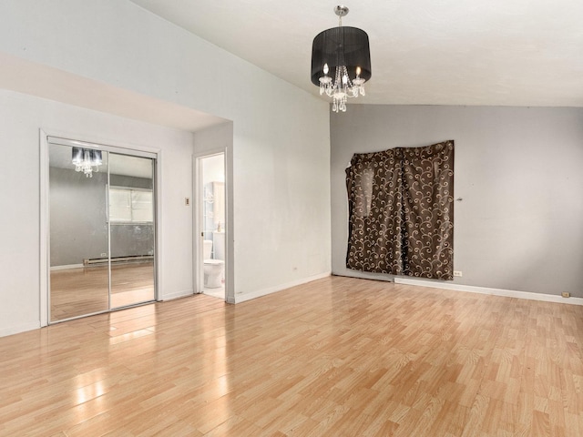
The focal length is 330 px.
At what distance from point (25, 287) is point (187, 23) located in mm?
3484

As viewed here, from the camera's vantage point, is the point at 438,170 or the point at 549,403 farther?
the point at 438,170

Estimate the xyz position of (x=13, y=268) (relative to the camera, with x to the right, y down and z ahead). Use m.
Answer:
(-2.97, 0.53, 3.52)

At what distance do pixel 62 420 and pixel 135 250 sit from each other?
2839 mm

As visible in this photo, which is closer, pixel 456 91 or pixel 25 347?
pixel 25 347

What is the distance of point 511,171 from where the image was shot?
5023 millimetres

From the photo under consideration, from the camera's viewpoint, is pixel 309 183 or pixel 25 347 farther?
pixel 309 183

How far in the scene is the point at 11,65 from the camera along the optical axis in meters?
2.91

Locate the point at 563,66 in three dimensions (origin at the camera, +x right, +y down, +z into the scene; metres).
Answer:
(2.81, -1.58, 3.42)

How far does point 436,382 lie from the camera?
249 centimetres

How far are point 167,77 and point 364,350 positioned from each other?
3.66 metres

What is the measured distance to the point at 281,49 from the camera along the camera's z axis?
4.35 meters

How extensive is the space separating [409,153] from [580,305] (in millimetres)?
3274

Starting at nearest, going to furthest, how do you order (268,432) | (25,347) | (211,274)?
(268,432), (25,347), (211,274)

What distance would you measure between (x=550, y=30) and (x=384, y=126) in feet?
11.0

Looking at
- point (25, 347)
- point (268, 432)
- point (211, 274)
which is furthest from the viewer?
point (211, 274)

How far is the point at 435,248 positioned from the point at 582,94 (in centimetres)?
279

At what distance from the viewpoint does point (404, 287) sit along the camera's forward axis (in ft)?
18.8

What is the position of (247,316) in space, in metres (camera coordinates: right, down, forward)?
(-0.55, 1.23, 4.14)

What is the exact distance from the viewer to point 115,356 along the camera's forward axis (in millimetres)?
2967

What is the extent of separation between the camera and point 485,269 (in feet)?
17.2

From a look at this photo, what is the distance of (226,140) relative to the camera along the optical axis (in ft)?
15.8

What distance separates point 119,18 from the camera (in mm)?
3424
